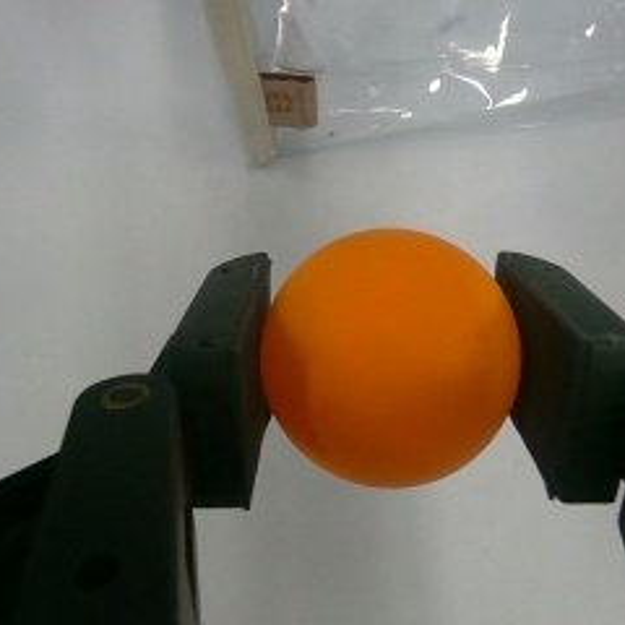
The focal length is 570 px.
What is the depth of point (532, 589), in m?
0.21
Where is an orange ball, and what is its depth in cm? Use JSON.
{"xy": [391, 337], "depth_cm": 8.4}
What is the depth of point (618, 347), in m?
0.07
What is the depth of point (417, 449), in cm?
8.4
